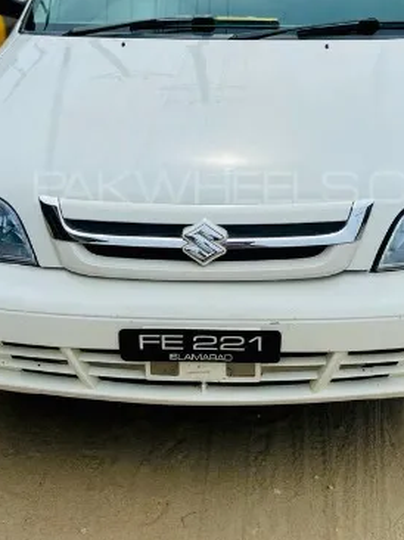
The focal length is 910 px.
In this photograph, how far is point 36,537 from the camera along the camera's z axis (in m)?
2.32

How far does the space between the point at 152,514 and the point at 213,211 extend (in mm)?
789

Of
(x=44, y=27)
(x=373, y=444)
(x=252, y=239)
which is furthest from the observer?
(x=44, y=27)

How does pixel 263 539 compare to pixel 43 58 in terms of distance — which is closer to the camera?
pixel 263 539

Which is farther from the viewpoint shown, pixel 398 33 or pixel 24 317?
pixel 398 33

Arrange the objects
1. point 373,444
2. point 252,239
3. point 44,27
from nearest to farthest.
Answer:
1. point 252,239
2. point 373,444
3. point 44,27

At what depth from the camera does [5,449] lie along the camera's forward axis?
265 cm

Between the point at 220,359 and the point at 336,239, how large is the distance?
40 cm

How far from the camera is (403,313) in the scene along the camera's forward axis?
2.19 metres

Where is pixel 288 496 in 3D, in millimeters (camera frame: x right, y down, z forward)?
(227, 586, 2422)

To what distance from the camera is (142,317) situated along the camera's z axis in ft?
7.16

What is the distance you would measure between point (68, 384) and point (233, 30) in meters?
1.38

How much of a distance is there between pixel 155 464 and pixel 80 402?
391mm

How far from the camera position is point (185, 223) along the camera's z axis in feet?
7.13

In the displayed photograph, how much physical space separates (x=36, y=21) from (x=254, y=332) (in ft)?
5.42

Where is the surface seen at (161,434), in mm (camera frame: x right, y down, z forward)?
(-113, 466, 2671)

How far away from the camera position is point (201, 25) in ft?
10.1

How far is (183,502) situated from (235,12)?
66.5 inches

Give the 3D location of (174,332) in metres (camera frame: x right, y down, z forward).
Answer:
(-0.06, 0.15, 2.19)

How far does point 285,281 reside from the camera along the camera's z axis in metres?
2.20

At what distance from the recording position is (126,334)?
7.23 ft

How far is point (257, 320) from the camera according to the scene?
216 centimetres

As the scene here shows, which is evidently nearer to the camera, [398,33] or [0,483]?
[0,483]
